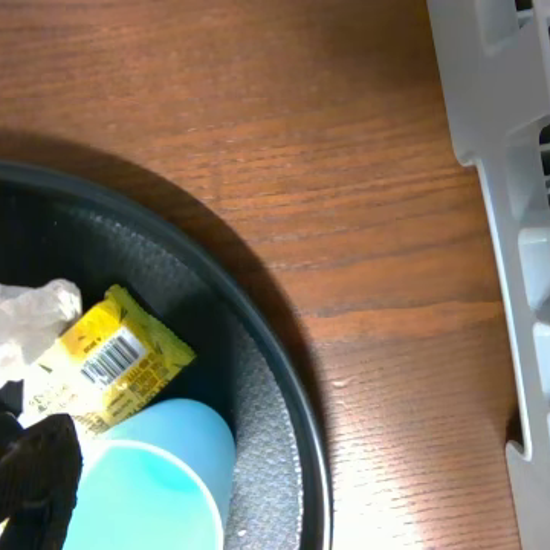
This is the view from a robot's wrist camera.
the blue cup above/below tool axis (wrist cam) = down 14cm
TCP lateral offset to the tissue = left 15cm
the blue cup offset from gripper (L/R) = left 9cm
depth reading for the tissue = 23cm
